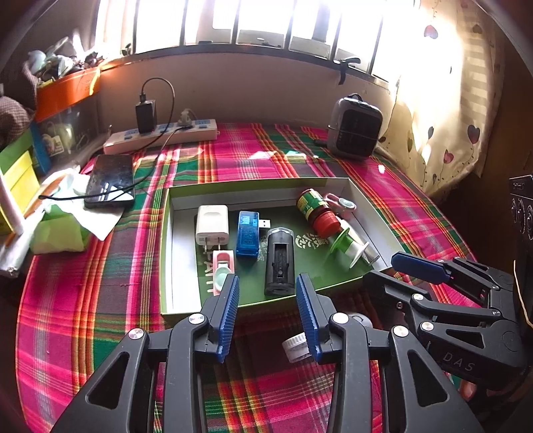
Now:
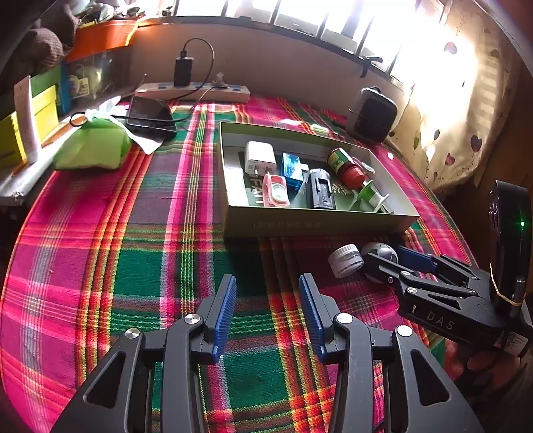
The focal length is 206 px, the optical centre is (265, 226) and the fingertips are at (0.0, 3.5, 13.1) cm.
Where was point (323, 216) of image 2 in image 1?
[270, 305]
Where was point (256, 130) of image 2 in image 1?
[211, 188]
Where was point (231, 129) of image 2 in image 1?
[182, 193]
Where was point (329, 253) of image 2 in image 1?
[284, 338]
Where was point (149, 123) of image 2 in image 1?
[106, 196]
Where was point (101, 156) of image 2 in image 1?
[66, 242]
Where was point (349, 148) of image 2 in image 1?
[324, 182]
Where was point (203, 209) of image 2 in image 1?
[156, 296]
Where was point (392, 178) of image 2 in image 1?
[377, 210]
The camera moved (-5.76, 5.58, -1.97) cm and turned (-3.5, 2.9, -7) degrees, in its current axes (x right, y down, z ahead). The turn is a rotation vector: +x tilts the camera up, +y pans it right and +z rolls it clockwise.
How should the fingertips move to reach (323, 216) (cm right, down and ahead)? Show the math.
Same point in image 1: (270, 305)
Lens distortion: small
Without the rotation = (270, 305) rotated by (3.5, -2.9, 7) degrees = (251, 290)
Shift in y = 290 - 216 = 74 px
Pixels from centre = 290 - 226 = 64 px
Depth = (focal length · move down - pixels from centre · move ahead) / shift = (206 · 5.58 - 64 · (-1.97)) / 74 = (1149.48 - (-126.08)) / 74 = 1275.56 / 74 = 17.2 cm
Right of the camera = (x - centre x) · depth / focal length = (323 - 265) · 17.2 / 206 = 4.8 cm
Down from the camera = (y - centre y) · depth / focal length = (216 - 226) · 17.2 / 206 = -0.8 cm
From the fingertips = (right, down, depth) - fingertips = (4.8, -0.8, 17.2) - (0.0, 3.5, 13.1) = (4.8, -4.3, 4.1) cm
Is that point where the fingertips would close? no
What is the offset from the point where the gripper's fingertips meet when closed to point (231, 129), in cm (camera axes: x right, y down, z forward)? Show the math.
Same point in image 1: (182, 193)
Lens distortion: small
Without the rotation = (182, 193) rotated by (3.5, -2.9, 7) degrees = (174, 168)
Shift in x = 174 - 231 = -57 px
Pixels from centre = 174 - 265 = -91 px
Depth = (focal length · move right - pixels from centre · move ahead) / shift = (206 · (-5.76) - (-91) · (-1.97)) / (-57) = (-1186.56 - 179.27) / (-57) = -1365.83 / (-57) = 24.0 cm
Right of the camera ≈ -4.4 cm
Down from the camera ≈ -12.4 cm
From the fingertips = (right, down, depth) - fingertips = (-4.4, -12.4, 24.0) - (0.0, 3.5, 13.1) = (-4.4, -15.9, 10.9) cm
Is that point where the fingertips would close? no
